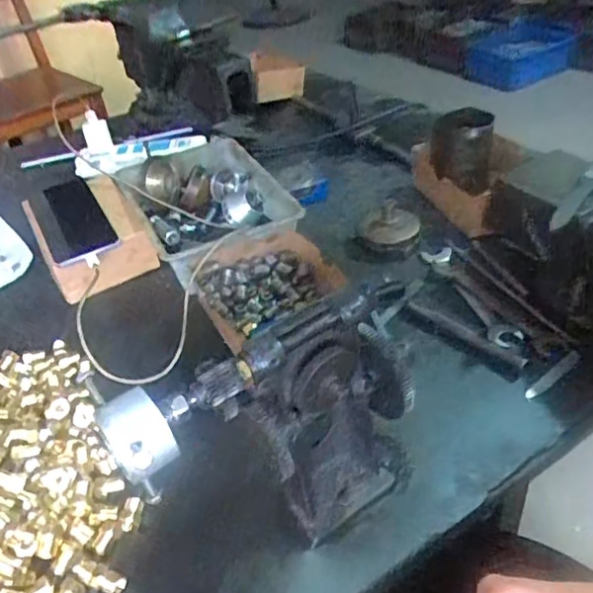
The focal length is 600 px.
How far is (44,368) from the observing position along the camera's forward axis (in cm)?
61.5

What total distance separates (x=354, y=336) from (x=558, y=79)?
8.299 ft

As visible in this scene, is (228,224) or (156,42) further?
(156,42)

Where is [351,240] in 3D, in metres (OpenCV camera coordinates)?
(0.066, -0.068, 0.727)

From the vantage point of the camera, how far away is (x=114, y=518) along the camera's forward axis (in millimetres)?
473

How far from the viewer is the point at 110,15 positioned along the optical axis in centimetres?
98.5

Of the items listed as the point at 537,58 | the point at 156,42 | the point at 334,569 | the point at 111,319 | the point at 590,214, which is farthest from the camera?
the point at 537,58

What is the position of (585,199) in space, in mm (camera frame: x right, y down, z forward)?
(283, -95, 588)

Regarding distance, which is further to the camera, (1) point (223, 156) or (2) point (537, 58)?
(2) point (537, 58)

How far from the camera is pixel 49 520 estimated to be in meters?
0.46

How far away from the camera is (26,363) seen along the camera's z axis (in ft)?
2.05

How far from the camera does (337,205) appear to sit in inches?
32.21

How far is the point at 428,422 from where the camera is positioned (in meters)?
0.52

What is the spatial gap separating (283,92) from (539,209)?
0.64 meters

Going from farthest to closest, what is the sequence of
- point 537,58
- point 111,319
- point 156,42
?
point 537,58, point 156,42, point 111,319

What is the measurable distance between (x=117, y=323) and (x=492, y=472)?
1.480ft

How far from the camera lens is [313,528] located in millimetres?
454

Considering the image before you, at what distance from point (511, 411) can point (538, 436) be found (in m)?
0.03

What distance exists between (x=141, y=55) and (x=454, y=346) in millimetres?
790

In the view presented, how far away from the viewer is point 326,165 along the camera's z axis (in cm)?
96.6

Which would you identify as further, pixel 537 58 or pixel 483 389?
pixel 537 58

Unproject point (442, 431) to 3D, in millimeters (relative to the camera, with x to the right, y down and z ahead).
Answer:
(126, 117, 519)

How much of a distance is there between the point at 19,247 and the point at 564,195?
669mm
